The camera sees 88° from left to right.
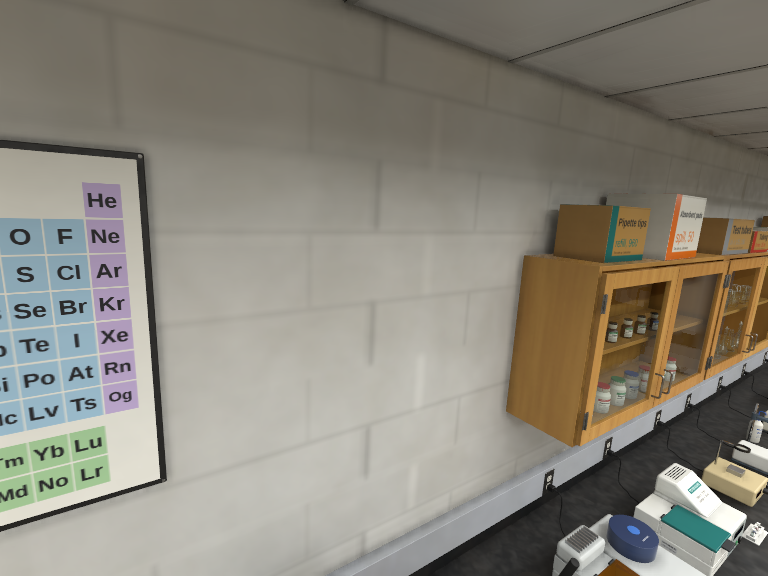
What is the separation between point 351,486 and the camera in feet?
4.255

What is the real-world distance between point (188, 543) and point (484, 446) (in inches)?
43.94

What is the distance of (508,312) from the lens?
158.0 centimetres

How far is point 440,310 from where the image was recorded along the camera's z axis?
4.493 ft

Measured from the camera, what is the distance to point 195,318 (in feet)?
3.055

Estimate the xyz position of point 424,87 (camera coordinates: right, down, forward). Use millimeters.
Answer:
(117, -581, 1161)

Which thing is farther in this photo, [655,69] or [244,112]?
[655,69]

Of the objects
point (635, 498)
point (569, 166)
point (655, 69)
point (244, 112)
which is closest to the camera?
point (244, 112)

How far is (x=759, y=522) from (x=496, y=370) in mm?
1630

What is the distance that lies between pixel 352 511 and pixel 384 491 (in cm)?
12.8

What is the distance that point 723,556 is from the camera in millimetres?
1666

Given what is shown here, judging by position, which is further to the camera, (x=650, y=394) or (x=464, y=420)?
(x=650, y=394)

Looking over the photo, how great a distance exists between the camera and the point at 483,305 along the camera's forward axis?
4.885 feet

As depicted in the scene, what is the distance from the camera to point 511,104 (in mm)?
1371

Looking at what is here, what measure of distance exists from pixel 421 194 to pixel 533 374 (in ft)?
2.779

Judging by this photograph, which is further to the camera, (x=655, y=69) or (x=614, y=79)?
(x=614, y=79)

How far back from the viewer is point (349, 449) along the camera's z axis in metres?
1.263

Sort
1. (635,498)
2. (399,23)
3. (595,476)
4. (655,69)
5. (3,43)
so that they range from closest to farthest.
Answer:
(3,43)
(399,23)
(655,69)
(635,498)
(595,476)

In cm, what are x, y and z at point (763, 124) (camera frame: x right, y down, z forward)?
(190.6, -82.1, 201.3)

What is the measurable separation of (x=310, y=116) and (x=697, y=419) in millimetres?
3280

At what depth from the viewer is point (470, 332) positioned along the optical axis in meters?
1.477

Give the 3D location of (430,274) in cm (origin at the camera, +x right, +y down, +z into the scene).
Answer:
(15.2, -4.4, 131.3)

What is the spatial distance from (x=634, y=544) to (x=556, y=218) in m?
1.281
